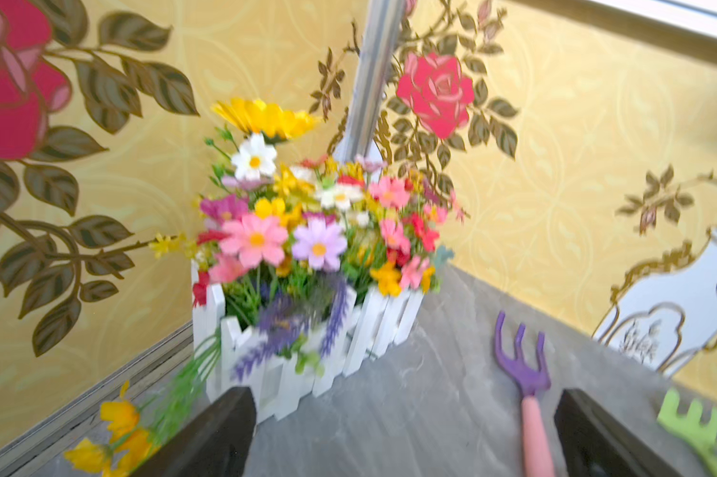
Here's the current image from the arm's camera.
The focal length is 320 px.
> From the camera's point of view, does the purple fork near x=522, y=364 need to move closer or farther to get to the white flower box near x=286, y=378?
closer
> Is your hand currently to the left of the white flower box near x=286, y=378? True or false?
false
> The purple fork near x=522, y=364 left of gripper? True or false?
false
